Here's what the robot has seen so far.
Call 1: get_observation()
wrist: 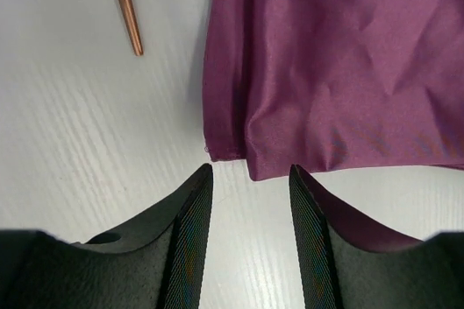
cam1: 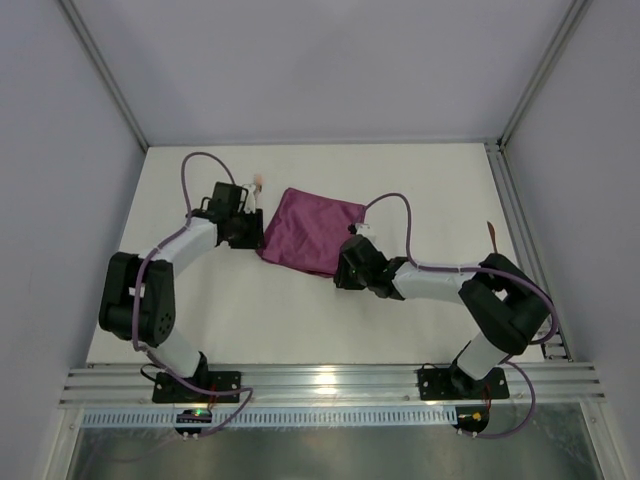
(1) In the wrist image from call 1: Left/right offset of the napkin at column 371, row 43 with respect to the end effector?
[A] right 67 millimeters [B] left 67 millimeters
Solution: [A] right 67 millimeters
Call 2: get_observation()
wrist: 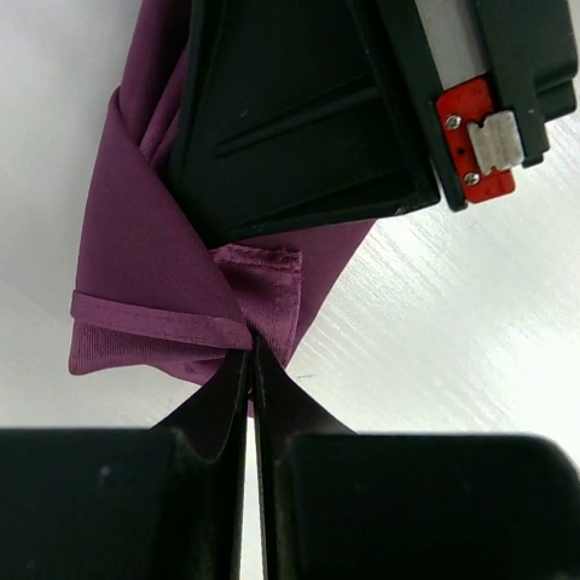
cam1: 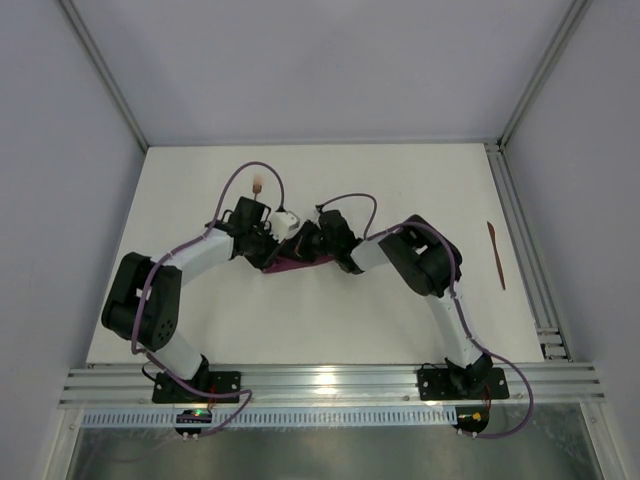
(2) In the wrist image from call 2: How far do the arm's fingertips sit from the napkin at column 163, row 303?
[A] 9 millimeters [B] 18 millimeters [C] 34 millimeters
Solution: [C] 34 millimeters
